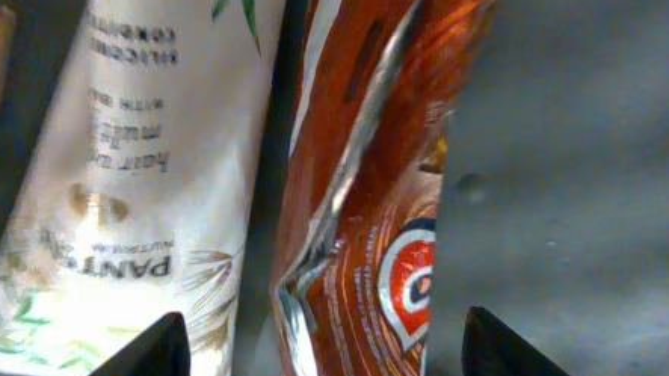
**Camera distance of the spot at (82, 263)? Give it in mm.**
~102 mm.

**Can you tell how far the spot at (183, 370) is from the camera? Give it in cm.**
~9.4 cm.

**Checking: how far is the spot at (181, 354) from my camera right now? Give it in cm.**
~9.3 cm.

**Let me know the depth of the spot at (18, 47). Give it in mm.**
~118 mm.

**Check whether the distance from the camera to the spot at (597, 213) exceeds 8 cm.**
Yes.

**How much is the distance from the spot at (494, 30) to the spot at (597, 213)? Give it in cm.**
~4.8 cm.

